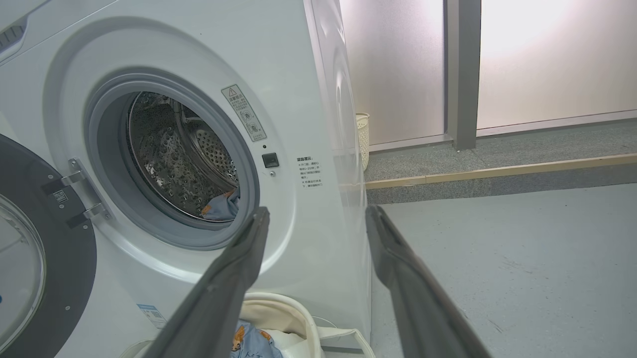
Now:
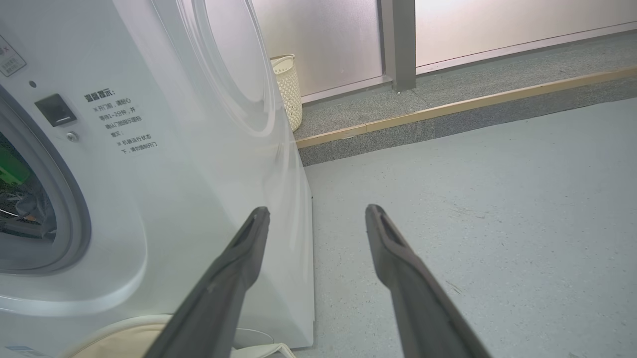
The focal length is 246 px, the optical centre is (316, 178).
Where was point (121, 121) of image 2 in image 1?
[309, 171]
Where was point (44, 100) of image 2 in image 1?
[266, 154]
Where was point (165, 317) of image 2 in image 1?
[280, 297]
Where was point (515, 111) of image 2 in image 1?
[574, 179]
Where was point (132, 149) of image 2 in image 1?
[308, 185]
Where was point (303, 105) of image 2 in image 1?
[370, 153]
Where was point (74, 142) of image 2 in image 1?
[272, 176]
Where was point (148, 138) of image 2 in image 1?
[319, 181]
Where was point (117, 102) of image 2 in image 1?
[312, 163]
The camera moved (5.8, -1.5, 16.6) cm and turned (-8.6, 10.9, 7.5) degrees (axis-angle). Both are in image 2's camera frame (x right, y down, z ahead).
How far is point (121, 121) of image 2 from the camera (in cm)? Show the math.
Same point in image 1: (309, 171)
Lens distortion: small
With the camera's turn undone = (309, 171) rotated by (8.6, -10.9, -7.5) degrees = (257, 137)
Shift in x = 257 − 121 = 136 px
Pixels from centre = 257 − 316 = -59 px
Depth = (focal length × move right − pixels from centre × move ahead) / shift = (246 × 5.8 − (-59) × 16.6) / 136 = (1426.8 − (-979.4)) / 136 = 2406.2 / 136 = 17.7 cm
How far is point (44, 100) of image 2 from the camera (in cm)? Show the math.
Same point in image 1: (266, 154)
Lens distortion: too large to triangulate
Estimated depth ≈ 17.7 cm
